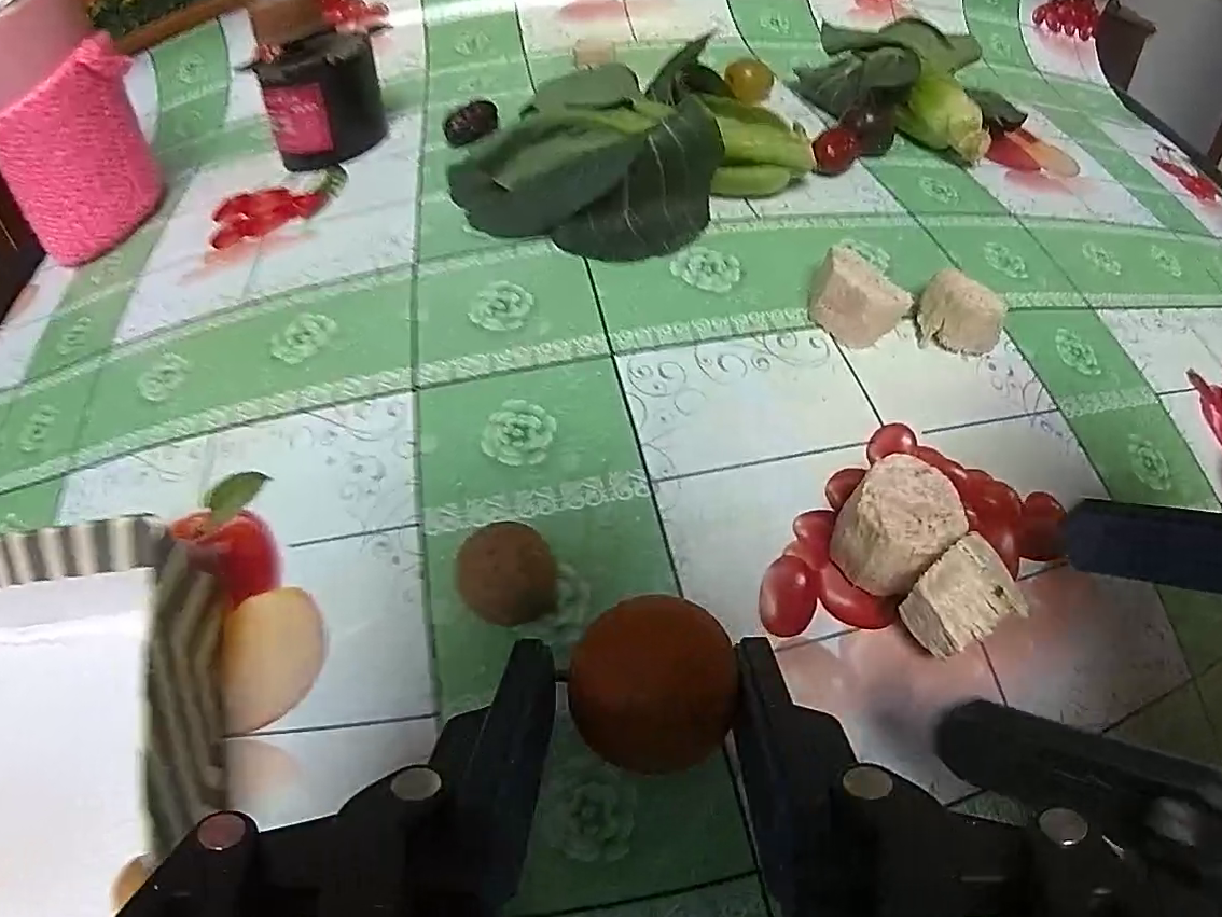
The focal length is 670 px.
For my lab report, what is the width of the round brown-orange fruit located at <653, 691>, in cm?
2.8 centimetres
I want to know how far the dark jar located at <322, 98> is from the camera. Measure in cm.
23.2 centimetres
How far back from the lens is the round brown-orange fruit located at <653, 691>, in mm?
100 millimetres
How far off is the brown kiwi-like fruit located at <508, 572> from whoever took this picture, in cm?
13.4 centimetres
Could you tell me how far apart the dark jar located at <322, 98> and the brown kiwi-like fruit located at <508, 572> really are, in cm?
24.0 centimetres
